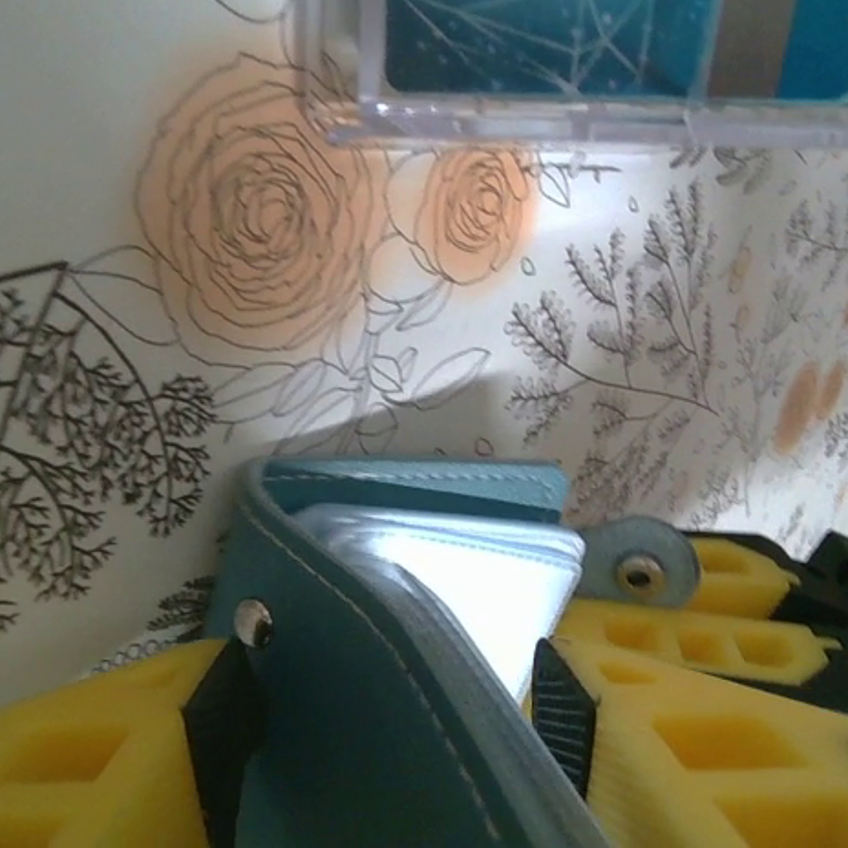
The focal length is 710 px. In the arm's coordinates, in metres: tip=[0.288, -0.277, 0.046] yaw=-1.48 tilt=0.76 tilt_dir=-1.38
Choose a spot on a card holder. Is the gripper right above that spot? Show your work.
Card holder: at (395, 746)
Where the gripper would land: (258, 573)
Error right in the image ≈ -0.013 m (measured in the arm's xy plane; from this camera angle, the point appears right of the landing spot)
Error up in the image ≈ 0.005 m (measured in the arm's xy plane; from this camera angle, the point appears below the landing spot)
Image right, in the arm's axes = (cos(yaw), sin(yaw)) = (cos(-1.48), sin(-1.48)) = (0.091, -0.996)
Image up, in the arm's axes = (-sin(yaw), cos(yaw)) = (0.996, 0.091)
Move = error right · image right + error up · image up = -0.013 · (0.091, -0.996) + 0.005 · (0.996, 0.091) = (0.004, 0.013) m
Goal = tip + move = (0.288, -0.277) + (0.004, 0.013) = (0.292, -0.264) m
Length of the move = √(0.004² + 0.013²) = 0.014 m
Lined up (within 0.02 m)? 0.014 < 0.02, so yes
